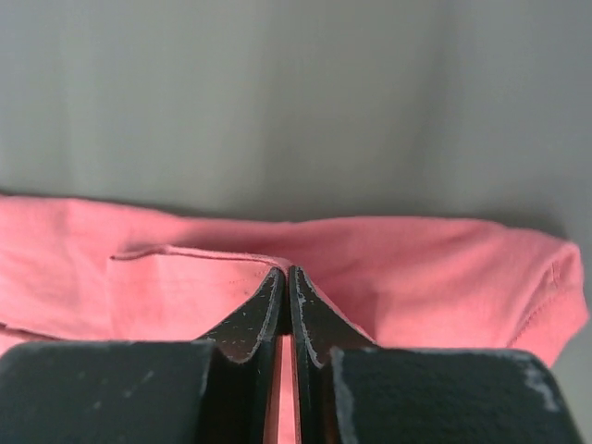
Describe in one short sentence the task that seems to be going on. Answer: The gripper seems to be handling a piece of clothing or cloth, perhaps to fold or spread it.
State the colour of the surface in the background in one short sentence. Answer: The background surface is grey.
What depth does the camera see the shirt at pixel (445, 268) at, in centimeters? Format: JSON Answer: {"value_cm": 16.3}
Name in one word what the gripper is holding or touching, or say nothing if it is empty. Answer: Fabric
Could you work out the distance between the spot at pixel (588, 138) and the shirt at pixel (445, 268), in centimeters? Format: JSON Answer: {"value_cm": 7.4}
